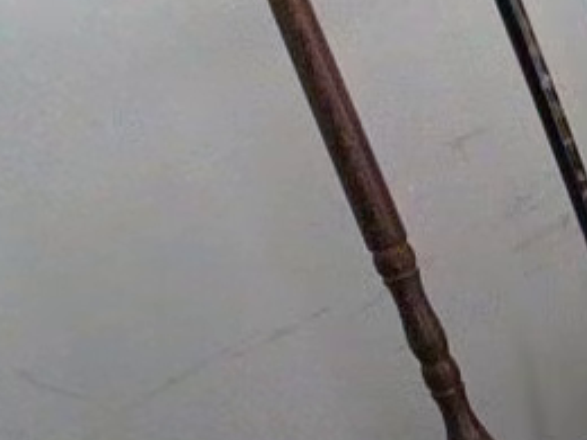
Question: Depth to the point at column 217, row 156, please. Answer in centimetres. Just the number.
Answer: 37

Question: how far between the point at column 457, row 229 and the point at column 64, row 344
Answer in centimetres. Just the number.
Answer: 17

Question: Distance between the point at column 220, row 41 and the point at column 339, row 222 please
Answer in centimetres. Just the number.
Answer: 9

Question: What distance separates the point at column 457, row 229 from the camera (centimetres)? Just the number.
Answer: 40

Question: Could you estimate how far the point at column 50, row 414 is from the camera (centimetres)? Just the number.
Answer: 36

